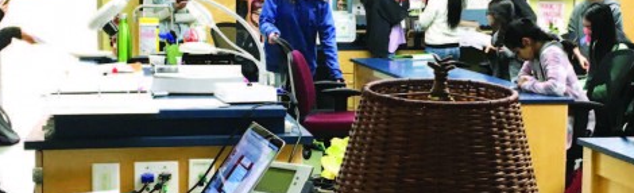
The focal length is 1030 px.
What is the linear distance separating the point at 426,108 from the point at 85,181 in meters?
2.19

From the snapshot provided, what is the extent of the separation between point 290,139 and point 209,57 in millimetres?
1452

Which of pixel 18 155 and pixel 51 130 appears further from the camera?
pixel 18 155

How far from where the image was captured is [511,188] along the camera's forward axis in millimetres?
1253

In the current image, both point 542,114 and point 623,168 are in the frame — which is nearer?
point 623,168

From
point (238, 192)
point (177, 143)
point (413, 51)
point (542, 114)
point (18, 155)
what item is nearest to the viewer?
point (238, 192)

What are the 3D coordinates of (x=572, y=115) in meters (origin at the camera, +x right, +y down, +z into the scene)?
(1.24, 0.09, 4.93)

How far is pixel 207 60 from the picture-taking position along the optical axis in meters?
4.62

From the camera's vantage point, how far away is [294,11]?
586cm

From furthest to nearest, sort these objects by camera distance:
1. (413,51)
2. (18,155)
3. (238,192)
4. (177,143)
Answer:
(413,51) > (18,155) > (177,143) > (238,192)

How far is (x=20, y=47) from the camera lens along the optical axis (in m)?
9.06

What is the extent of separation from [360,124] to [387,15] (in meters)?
6.37

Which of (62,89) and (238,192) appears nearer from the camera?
(238,192)

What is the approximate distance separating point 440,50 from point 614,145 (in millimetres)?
4381

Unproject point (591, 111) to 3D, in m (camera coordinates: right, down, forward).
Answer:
(1.39, 0.08, 5.13)

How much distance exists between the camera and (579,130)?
16.2 ft

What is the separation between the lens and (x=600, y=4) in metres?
6.76

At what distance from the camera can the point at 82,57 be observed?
6430 mm

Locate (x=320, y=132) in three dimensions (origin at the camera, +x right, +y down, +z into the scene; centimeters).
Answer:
(2, 19, 530)

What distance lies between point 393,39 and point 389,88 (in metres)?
6.73

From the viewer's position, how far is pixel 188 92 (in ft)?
11.9

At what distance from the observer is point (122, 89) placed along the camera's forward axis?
3.65 meters

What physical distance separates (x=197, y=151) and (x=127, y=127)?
0.74 ft
